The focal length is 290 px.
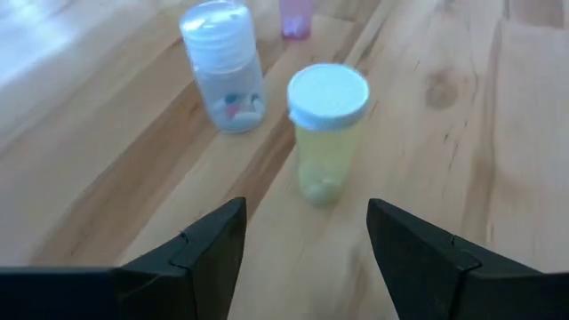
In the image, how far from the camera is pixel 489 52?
0.642 feet

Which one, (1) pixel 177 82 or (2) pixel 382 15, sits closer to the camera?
(1) pixel 177 82

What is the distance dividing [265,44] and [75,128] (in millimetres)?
139

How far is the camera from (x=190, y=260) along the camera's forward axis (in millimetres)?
61

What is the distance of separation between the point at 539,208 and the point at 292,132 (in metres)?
0.124

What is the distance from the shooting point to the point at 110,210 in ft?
0.470

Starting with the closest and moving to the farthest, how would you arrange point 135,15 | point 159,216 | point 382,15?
1. point 159,216
2. point 382,15
3. point 135,15

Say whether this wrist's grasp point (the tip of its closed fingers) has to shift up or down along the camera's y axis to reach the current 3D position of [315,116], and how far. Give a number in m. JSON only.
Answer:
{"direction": "up", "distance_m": 0.033}

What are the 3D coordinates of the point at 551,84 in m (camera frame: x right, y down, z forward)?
(0.163, -0.048, 0.175)

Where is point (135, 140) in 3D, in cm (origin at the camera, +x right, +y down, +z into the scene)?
(-8.9, -1.3, 16.9)

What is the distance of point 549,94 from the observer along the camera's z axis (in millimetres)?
170

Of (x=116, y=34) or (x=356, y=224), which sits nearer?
(x=356, y=224)

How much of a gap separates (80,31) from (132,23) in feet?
0.141

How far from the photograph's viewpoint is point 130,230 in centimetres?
13.6

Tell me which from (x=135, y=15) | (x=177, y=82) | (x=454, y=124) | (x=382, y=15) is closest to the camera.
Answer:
(x=454, y=124)

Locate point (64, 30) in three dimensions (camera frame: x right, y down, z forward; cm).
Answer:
(-19.0, -11.3, 24.3)

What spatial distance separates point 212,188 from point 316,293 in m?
0.071

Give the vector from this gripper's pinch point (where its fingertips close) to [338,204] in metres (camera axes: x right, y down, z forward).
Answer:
(0.015, 0.001, 0.029)

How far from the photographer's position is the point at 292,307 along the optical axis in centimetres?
11.4

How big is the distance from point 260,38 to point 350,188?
0.143 metres

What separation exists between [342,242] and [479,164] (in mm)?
83

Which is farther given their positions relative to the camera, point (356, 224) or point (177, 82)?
point (177, 82)

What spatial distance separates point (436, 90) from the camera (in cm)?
17.8

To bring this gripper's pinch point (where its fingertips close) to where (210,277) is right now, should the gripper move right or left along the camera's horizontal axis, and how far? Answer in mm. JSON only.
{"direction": "left", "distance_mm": 28}

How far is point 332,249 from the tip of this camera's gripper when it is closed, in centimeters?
2.7

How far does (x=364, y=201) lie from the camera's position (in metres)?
0.138

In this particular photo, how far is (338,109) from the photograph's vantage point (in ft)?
0.284
